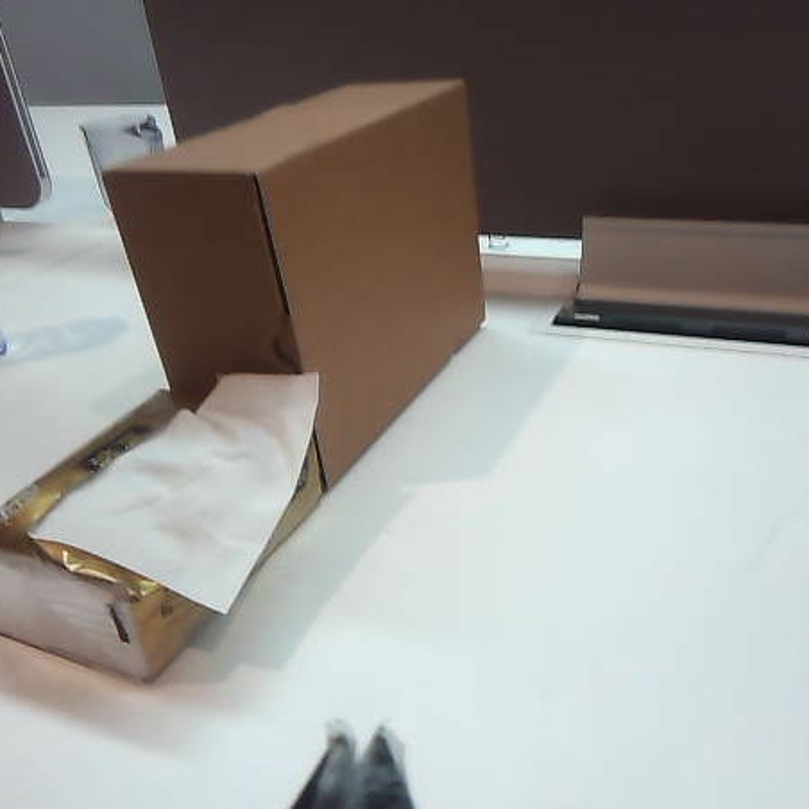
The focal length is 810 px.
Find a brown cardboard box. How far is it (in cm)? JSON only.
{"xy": [298, 240], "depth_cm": 38.5}
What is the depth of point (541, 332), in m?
0.60
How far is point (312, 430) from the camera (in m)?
0.42
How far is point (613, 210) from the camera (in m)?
0.69
